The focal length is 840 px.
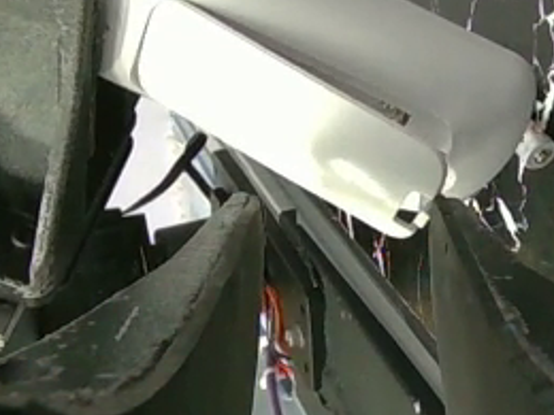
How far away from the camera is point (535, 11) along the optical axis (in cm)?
21.2

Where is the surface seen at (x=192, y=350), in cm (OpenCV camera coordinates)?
(-0.8, 1.4, 8.6)

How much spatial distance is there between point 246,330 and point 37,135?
0.074 metres

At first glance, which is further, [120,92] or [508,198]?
[508,198]

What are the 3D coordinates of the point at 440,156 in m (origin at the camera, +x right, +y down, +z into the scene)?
(0.030, -0.009, 0.153)

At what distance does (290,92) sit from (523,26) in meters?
0.099

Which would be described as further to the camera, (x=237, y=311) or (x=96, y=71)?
(x=96, y=71)

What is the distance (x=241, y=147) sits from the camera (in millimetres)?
165

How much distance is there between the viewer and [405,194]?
0.154 metres

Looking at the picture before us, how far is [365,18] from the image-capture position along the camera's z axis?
0.485 ft

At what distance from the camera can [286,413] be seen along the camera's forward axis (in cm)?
58.2

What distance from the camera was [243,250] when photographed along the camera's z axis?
0.396 feet

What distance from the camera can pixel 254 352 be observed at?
133mm

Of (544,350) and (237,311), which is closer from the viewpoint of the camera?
(544,350)

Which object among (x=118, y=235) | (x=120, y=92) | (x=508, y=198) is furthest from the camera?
(x=118, y=235)

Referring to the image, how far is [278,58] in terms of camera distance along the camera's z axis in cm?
14.7

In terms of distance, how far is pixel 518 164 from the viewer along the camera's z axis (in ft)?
0.783

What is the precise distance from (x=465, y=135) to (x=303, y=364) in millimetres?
351

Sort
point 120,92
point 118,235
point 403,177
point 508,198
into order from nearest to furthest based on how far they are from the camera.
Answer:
point 403,177
point 120,92
point 508,198
point 118,235

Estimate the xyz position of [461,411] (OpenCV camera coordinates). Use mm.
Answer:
(24, 26, 108)

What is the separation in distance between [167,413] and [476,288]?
0.041 meters

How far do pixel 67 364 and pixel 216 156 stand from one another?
0.520 m

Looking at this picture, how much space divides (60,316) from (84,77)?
0.317 metres
